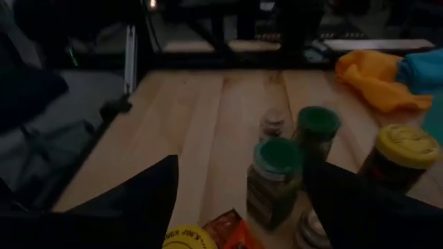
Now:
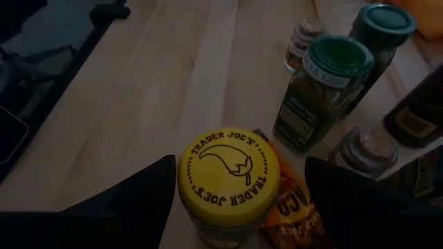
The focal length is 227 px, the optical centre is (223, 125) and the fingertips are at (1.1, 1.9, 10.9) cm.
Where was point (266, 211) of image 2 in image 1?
out of view
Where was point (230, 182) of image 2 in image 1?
out of view
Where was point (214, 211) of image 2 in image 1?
out of view
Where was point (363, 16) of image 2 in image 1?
[301, 119]
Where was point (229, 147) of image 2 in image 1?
[181, 243]
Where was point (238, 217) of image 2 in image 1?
out of view
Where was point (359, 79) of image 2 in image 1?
[294, 173]
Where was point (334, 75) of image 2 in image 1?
[272, 172]
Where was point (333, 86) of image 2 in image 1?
[274, 180]
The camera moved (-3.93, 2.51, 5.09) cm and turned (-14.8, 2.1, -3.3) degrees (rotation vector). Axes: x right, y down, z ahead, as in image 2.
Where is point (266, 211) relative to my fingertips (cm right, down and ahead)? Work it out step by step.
Same point in image 1: out of view, so can't triangulate
Depth by eye ≈ 9.9 cm
Right of the camera = (x − centre x) × depth ÷ focal length = (266 − 223) × 9.9 ÷ 227 = 1.9 cm
Down from the camera = (y − centre y) × depth ÷ focal length = (211 − 125) × 9.9 ÷ 227 = 3.8 cm
Offset = (right, down, depth) − fingertips = (1.9, 3.8, 9.9) − (1.1, 1.9, 10.9) = (0.8, 1.9, -1.0) cm
Between the fingers? maybe
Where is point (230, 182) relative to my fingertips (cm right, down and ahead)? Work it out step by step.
Same point in image 1: out of view, so can't triangulate
Depth by eye ≈ 9.9 cm
Right of the camera = (x − centre x) × depth ÷ focal length = (230 − 223) × 9.9 ÷ 227 = 0.3 cm
Down from the camera = (y − centre y) × depth ÷ focal length = (182 − 125) × 9.9 ÷ 227 = 2.5 cm
Offset = (right, down, depth) − fingertips = (0.3, 2.5, 9.9) − (1.1, 1.9, 10.9) = (-0.8, 0.6, -1.0) cm
Between the fingers? yes
